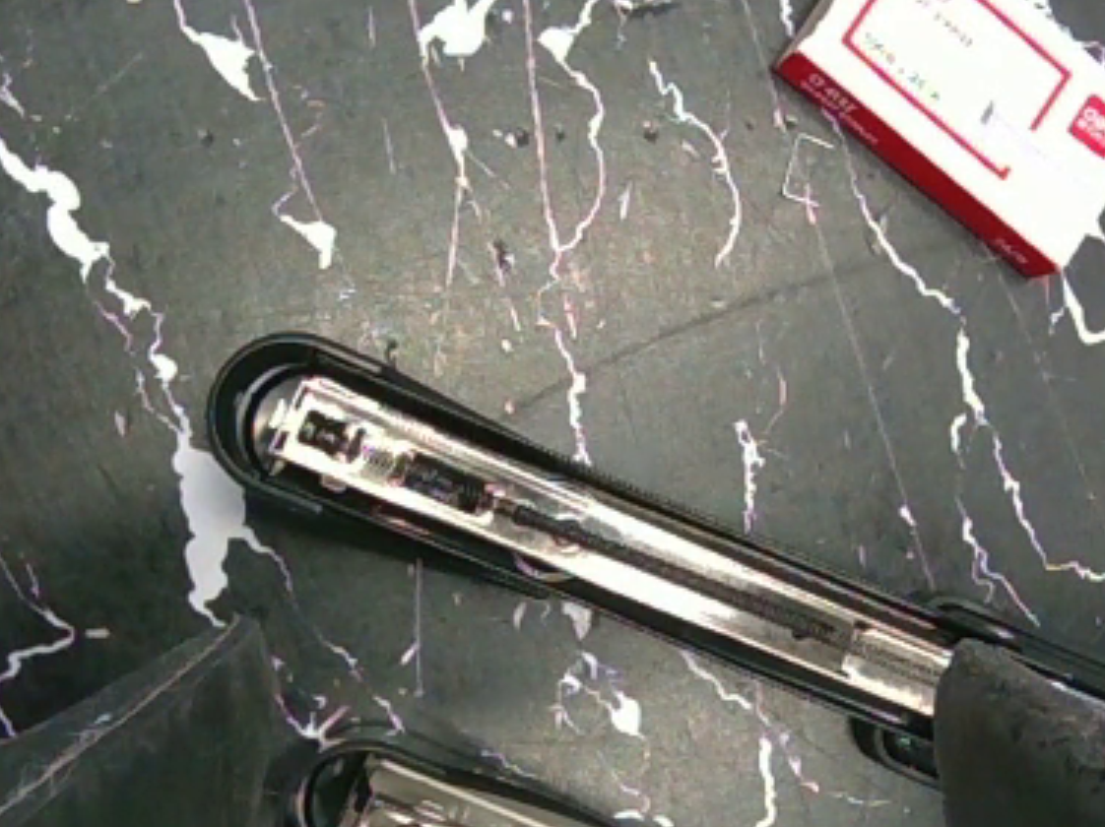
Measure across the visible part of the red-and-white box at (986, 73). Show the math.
Actual size ≈ 4.2 cm
Endpoints: (904, 173), (1039, 10)
Size in pixels = √((1039 − 904)² + (173 − 10)²) = 212 px
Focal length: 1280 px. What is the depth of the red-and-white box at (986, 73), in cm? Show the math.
Distance from the camera = focal length × actual size / size in pixels = 1280 × 4.2 / 212 = 25.4 cm
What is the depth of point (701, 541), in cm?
23.3
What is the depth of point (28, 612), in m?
0.219
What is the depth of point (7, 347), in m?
0.216
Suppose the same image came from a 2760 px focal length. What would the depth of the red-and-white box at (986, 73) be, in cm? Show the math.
Distance from the camera = focal length × actual size / size in pixels = 2760 × 4.2 / 212 = 54.7 cm
